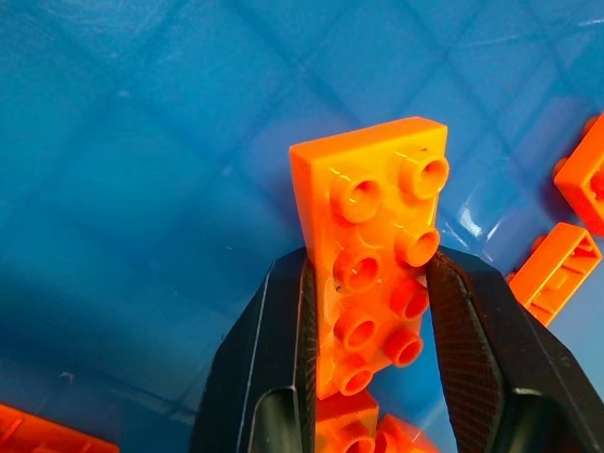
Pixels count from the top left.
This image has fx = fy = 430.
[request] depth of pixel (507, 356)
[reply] approx. 6.1 centimetres
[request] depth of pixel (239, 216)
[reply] approx. 9.6 centimetres
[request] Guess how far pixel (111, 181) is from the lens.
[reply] approx. 8.3 centimetres
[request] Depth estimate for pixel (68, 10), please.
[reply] approx. 7.2 centimetres
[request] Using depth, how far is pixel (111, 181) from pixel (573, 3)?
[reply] approx. 13.6 centimetres
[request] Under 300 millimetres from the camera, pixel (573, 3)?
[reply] yep
